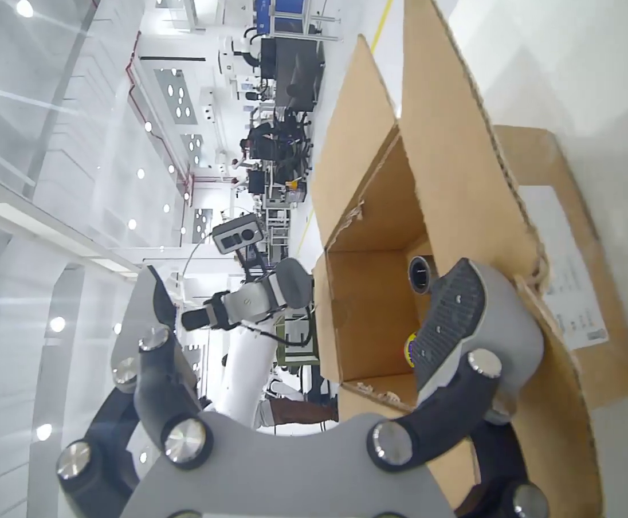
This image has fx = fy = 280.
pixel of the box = (368, 305)
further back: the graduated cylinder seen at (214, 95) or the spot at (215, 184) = Not visible.
